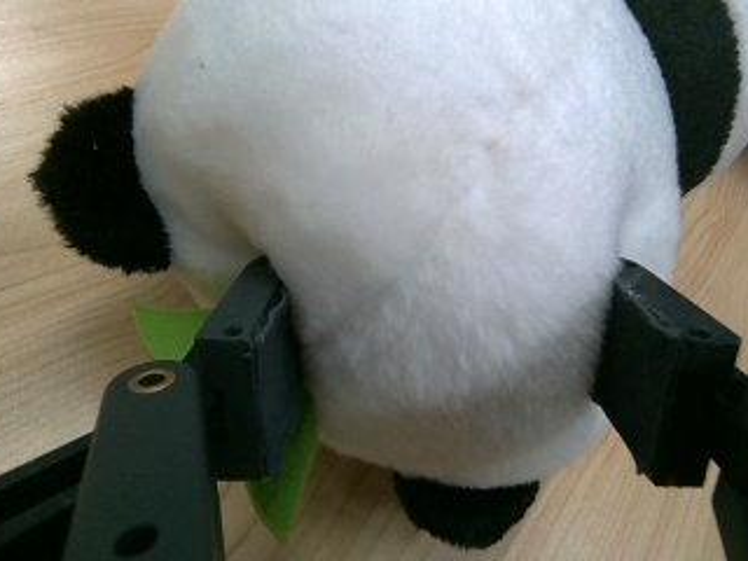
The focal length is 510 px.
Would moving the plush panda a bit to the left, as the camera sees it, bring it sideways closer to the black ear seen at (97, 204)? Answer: yes
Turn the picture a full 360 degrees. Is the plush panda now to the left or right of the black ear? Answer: right
